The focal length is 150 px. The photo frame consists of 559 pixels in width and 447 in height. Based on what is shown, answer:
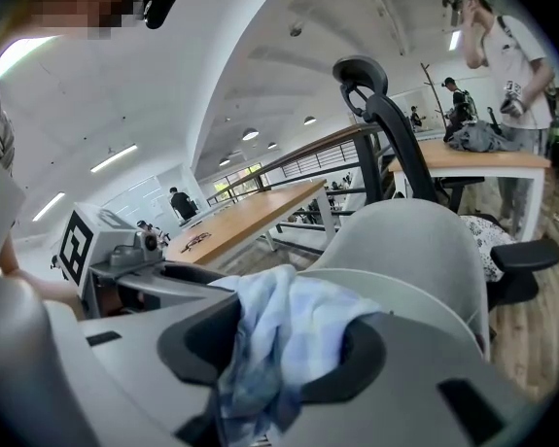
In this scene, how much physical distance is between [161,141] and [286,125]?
4.826 metres

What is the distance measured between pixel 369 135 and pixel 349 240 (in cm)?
92.2

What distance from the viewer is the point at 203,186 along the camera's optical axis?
217.30 inches

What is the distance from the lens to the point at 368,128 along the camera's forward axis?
77.8 centimetres

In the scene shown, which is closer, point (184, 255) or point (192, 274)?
point (192, 274)

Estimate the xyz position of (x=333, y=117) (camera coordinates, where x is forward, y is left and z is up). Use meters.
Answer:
(4.640, -2.065, 3.958)

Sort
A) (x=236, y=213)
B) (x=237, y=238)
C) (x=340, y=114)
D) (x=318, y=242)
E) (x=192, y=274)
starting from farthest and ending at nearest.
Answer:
(x=340, y=114) → (x=318, y=242) → (x=236, y=213) → (x=237, y=238) → (x=192, y=274)

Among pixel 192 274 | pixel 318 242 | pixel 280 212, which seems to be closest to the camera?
pixel 192 274

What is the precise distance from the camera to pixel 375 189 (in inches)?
33.41

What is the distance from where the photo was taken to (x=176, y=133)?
132.64 inches

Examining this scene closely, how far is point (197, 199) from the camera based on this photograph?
428.3 centimetres

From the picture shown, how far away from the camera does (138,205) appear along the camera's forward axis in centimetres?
307.6

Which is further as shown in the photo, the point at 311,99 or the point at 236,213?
the point at 311,99

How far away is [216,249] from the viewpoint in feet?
1.689

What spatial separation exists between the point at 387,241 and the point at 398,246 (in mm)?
22

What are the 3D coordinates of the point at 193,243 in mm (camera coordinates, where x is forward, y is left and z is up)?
(657, 422, -99)

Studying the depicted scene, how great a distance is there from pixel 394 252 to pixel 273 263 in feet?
5.186

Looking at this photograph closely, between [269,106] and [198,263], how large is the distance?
5.668m

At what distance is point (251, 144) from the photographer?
565.5 centimetres

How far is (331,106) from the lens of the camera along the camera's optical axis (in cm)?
447.1

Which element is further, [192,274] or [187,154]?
[187,154]

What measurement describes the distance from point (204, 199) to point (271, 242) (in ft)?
10.751

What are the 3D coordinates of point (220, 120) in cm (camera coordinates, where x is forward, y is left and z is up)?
(380.1, 180.2, 323.0)
